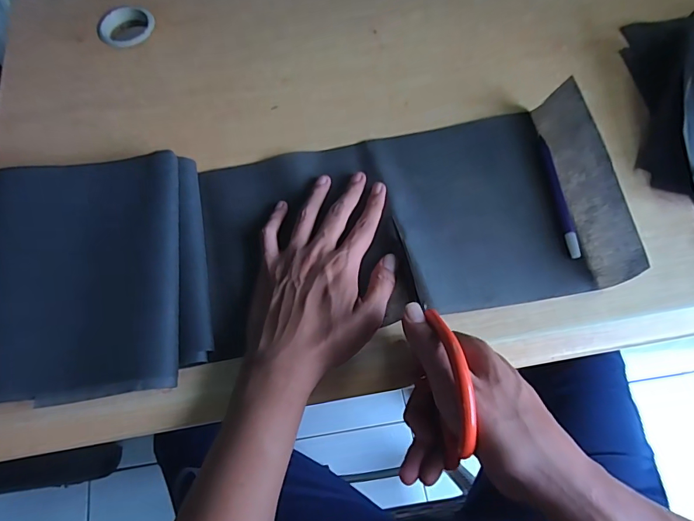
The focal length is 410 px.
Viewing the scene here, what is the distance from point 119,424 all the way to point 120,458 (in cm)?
82.4

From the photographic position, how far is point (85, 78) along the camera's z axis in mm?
465

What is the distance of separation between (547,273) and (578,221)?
67 mm

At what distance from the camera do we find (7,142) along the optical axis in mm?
418

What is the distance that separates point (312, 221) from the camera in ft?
1.248

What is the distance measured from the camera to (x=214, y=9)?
503mm

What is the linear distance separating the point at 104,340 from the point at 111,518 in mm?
973

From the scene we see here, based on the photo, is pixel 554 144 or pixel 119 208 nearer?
pixel 119 208

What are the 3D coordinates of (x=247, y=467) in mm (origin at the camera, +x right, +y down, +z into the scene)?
(-73, 150, 293)

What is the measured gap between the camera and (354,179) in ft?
1.351

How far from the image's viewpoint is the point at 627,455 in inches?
20.04

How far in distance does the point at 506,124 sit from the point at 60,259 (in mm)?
460

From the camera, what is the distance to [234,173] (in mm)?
423

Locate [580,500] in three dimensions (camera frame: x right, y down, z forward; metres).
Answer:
(0.128, 0.132, 0.237)

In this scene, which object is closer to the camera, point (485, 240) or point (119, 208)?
point (119, 208)

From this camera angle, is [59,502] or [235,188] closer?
[235,188]

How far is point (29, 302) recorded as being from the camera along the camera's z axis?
326 mm

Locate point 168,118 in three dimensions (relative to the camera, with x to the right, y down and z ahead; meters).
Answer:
(-0.200, -0.159, 0.446)

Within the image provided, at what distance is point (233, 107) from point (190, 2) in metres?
0.178

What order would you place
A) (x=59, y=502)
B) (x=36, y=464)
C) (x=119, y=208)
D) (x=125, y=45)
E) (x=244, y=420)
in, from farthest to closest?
(x=59, y=502), (x=36, y=464), (x=125, y=45), (x=119, y=208), (x=244, y=420)

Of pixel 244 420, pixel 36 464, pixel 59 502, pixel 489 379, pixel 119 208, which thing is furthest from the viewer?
pixel 59 502

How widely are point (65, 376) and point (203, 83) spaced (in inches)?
13.39

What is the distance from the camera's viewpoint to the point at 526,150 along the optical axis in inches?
17.43
